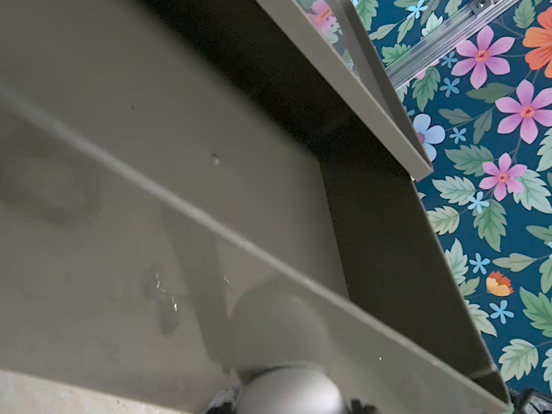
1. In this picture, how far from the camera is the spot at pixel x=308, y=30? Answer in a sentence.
It's roughly 14.4 cm from the lens.
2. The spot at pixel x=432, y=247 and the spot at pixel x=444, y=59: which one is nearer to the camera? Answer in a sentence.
That's the spot at pixel x=432, y=247.
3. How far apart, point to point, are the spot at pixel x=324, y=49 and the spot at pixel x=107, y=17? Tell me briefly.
Estimated: 8.2 cm.
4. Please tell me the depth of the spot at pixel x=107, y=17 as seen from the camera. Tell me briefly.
15.4 cm from the camera.
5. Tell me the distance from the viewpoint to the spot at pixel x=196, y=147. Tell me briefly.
Estimated at 16.5 cm.
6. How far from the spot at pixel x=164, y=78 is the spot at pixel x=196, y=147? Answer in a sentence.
I'd say 3.0 cm.
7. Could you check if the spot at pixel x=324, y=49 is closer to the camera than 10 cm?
no
